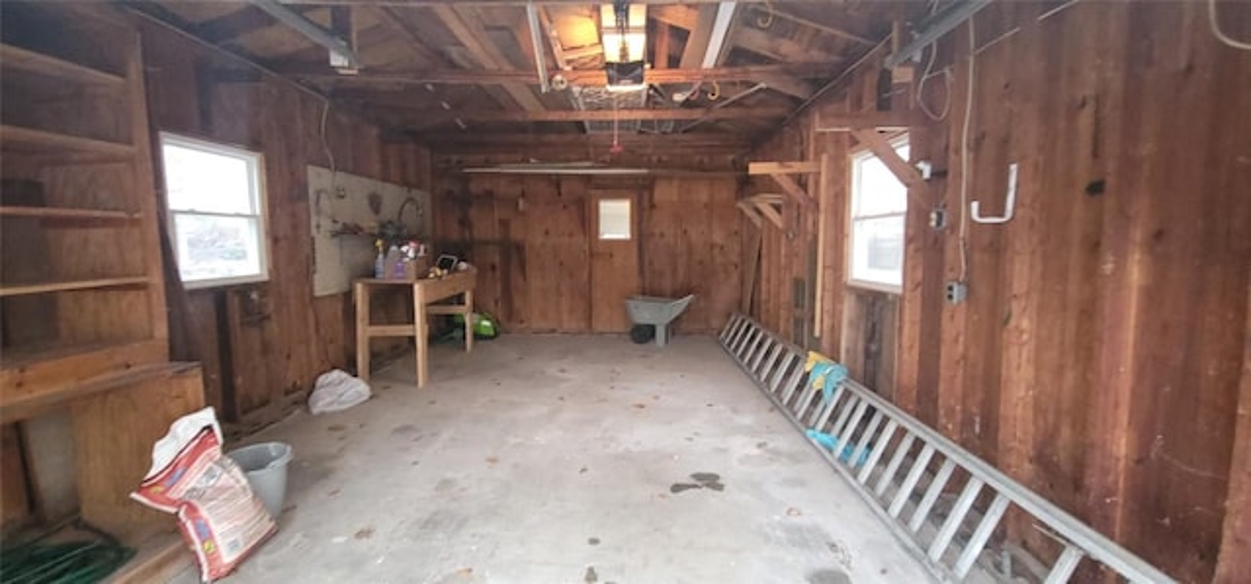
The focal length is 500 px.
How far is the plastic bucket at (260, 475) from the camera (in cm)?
227.0
